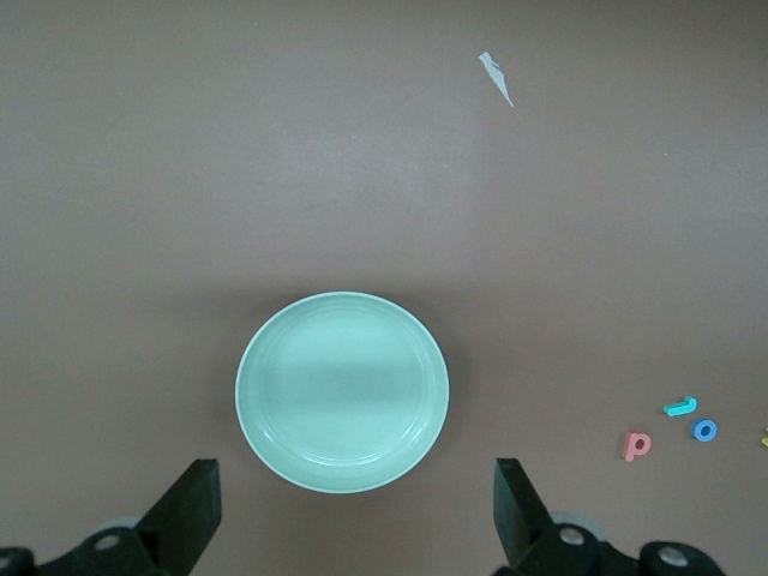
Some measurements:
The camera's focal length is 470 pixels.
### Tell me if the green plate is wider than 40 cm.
nope

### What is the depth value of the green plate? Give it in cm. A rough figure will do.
45

